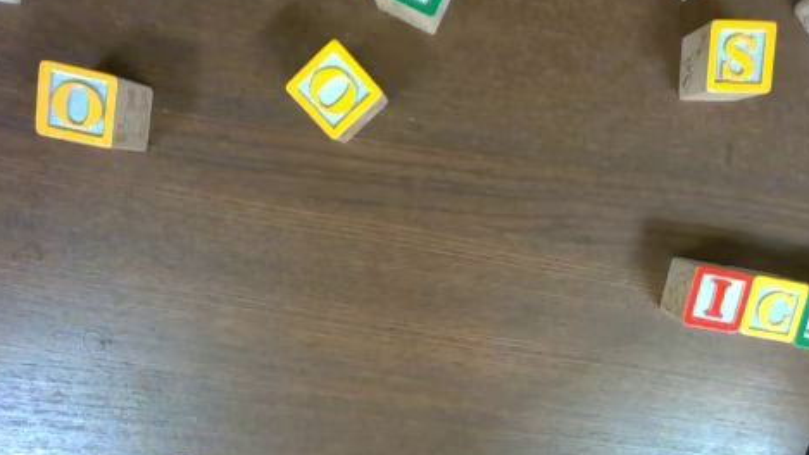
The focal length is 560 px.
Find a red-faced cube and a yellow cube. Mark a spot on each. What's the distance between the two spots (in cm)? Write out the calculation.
Red-faced cube: pixel (721, 286), depth ≈ 27.1 cm
Yellow cube: pixel (730, 47), depth ≈ 25.0 cm
Gap in the image plane ≈ 10.8 cm
Depth gap = 27.1 − 25.0 = 2.1 cm
Total distance = √(gap in the image plane² + depth gap²) = √(10.8² + 2.1²) = 11.0 cm
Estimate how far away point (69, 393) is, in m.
0.285
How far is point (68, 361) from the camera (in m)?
0.281
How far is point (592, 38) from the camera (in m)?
0.271
